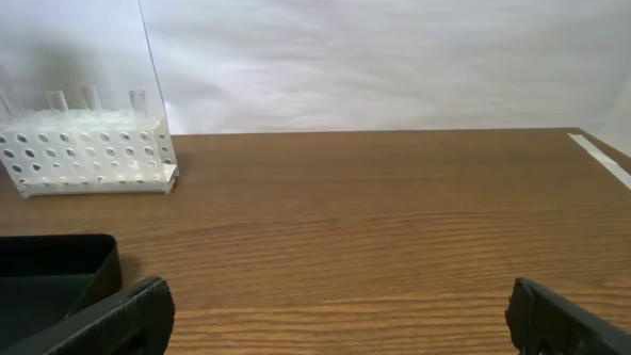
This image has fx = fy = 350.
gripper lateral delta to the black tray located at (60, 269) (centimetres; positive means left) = 27.0
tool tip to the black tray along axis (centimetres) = 14.1
